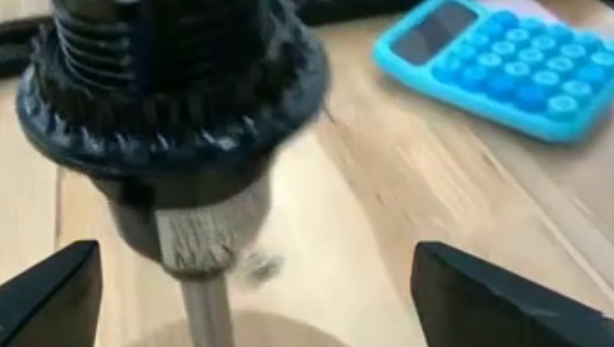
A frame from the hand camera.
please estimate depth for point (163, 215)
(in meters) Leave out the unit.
0.102

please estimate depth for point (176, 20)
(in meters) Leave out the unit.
0.082

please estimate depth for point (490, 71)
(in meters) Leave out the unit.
0.428

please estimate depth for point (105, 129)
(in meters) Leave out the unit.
0.088

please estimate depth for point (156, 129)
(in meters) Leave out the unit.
0.088

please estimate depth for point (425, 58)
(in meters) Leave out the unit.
0.451

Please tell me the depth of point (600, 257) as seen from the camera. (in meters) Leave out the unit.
0.343

